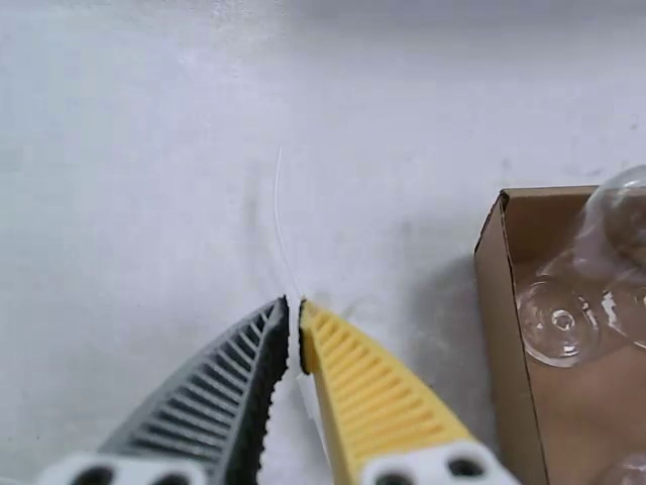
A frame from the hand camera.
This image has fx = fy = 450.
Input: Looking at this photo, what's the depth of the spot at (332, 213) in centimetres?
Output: 22.2
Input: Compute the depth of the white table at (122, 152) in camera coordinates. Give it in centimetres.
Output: 24.4
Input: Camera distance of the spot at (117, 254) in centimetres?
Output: 21.6
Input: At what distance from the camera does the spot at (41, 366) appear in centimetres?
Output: 19.2
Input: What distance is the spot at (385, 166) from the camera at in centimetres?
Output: 23.5
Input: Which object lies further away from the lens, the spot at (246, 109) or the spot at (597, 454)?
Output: spot at (246, 109)
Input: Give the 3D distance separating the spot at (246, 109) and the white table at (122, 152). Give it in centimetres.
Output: 7.0
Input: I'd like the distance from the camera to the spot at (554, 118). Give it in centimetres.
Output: 24.7
